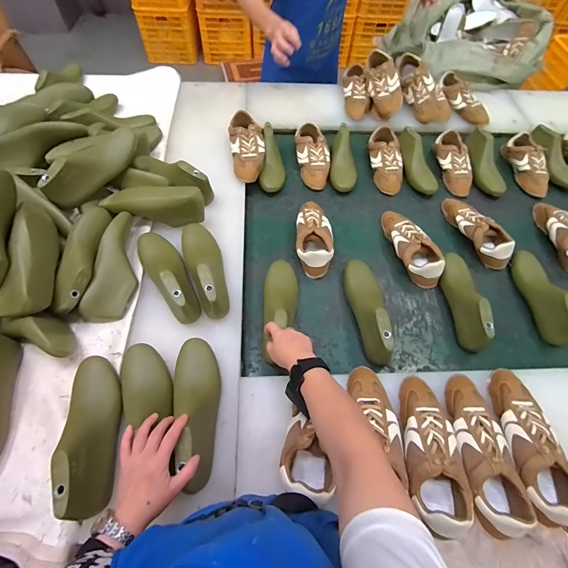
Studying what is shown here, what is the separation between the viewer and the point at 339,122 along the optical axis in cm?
104.5

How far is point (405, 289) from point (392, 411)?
1.094ft

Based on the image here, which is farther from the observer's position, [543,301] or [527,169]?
[527,169]

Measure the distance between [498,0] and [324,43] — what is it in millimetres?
884

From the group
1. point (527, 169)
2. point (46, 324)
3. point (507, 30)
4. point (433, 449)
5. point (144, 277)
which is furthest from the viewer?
point (507, 30)

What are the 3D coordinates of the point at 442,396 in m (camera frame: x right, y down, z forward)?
(0.309, 0.220, 0.601)

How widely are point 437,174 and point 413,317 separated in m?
0.557

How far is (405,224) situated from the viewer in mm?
834

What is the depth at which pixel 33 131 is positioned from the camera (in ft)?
2.455

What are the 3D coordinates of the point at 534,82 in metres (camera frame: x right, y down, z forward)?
(1.235, -0.992, 1.516)

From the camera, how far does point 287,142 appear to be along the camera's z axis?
1023mm

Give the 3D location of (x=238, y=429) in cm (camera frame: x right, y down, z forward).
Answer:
(-8.4, 26.9, 56.9)

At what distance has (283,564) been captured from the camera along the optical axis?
0.214 m

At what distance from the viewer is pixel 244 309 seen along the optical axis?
0.755 meters

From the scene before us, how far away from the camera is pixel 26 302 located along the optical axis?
1.853 feet

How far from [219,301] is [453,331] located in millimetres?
552

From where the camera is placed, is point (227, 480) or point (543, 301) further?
point (543, 301)

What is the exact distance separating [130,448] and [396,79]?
1260mm

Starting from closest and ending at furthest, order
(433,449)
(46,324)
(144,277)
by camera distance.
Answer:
(433,449) < (46,324) < (144,277)

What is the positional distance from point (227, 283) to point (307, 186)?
43.3cm

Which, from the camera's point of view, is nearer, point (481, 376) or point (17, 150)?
point (481, 376)

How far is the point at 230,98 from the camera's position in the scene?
1.086 metres

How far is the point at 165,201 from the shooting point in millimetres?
712
